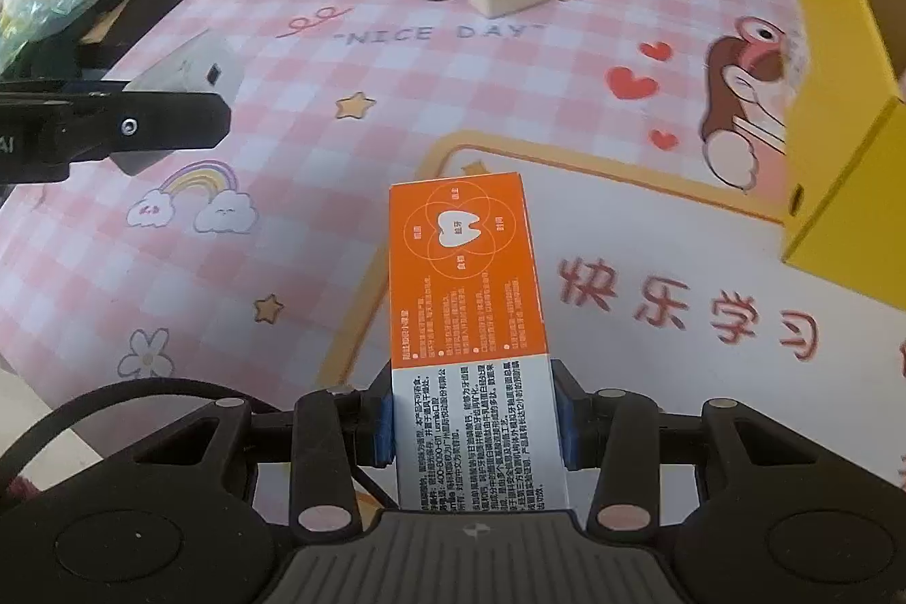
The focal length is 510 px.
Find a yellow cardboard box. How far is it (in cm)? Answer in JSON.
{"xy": [900, 212], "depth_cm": 16.6}
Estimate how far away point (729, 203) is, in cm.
25.4
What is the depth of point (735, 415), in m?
0.080
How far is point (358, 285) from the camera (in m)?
0.243
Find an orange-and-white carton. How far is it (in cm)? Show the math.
Position in the image: (476, 427)
Edges: (391, 351), (546, 339)
Size in pixels = √((546 − 391)² + (351 − 339)²) = 155 px
True size ≈ 3.5 cm
Depth = focal length × true size / size in pixels = 510 × 3.5 / 155 = 11.5 cm
